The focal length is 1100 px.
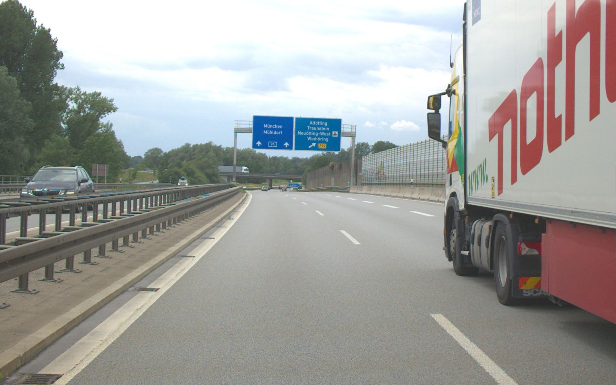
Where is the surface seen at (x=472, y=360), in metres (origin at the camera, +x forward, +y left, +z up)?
(9.25, -1.40, -1.44)

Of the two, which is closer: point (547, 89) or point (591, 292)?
point (591, 292)

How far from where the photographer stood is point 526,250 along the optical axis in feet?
38.2

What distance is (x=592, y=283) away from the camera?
29.7 feet

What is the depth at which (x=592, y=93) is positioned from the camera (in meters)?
8.82

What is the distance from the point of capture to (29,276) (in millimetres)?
10600

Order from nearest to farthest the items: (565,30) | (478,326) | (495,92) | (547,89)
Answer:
(565,30), (547,89), (478,326), (495,92)

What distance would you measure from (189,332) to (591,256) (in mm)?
4048

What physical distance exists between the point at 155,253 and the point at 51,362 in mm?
10626

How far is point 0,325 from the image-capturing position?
1017 centimetres

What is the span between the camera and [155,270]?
1694 centimetres

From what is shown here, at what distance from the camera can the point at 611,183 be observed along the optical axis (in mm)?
8392

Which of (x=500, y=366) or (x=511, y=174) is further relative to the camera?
(x=511, y=174)

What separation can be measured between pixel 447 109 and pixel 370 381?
849 centimetres

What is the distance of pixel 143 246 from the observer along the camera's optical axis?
2153cm

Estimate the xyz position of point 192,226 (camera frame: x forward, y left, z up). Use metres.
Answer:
(29.90, 3.08, -1.03)

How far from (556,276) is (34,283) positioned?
225 inches

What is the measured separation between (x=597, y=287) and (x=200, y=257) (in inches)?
497

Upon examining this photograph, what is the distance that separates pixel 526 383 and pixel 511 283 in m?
4.81

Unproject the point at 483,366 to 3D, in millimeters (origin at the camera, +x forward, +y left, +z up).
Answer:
(8946, -1440, -1436)

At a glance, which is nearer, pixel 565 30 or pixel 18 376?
pixel 18 376

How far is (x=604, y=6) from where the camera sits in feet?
28.1

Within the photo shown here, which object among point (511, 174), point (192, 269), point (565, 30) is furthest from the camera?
point (192, 269)
